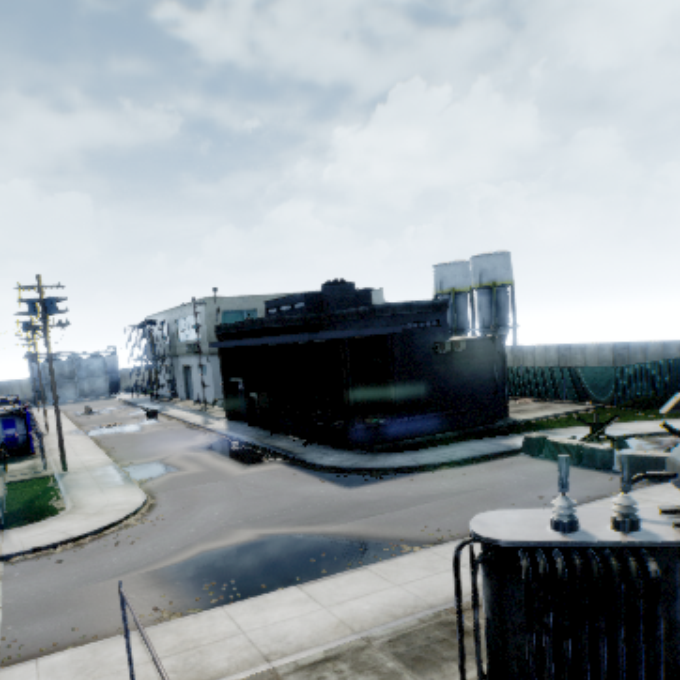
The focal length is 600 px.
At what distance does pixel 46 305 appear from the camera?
29.2m

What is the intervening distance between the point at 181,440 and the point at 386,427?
14.8 metres

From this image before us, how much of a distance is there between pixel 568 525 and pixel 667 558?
1.18 m

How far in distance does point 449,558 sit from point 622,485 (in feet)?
25.5

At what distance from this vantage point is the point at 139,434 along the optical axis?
1653 inches

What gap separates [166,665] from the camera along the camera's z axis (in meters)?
10.2

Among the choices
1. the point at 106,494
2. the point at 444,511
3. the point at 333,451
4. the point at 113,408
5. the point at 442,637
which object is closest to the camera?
the point at 442,637

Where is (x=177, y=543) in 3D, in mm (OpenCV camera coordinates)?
(-5038, 6351, 17637)

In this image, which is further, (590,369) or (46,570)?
(590,369)

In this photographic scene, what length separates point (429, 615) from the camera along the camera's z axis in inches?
460

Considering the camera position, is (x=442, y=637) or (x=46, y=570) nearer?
(x=442, y=637)

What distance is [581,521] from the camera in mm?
8220

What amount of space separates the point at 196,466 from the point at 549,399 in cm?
2482

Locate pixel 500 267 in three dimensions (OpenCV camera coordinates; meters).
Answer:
(16.15, -6.84, 63.79)

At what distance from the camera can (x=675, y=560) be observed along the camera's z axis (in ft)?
24.4

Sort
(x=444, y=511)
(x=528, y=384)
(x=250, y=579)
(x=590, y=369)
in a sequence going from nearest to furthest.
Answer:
(x=250, y=579)
(x=444, y=511)
(x=590, y=369)
(x=528, y=384)

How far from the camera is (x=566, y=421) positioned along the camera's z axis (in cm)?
3334

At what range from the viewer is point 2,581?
1541 centimetres

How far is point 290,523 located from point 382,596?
6.82 metres

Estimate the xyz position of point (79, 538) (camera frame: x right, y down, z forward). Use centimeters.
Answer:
(-852, 652, 1849)

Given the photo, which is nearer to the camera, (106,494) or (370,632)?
(370,632)

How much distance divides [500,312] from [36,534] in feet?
175

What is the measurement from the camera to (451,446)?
2865 centimetres
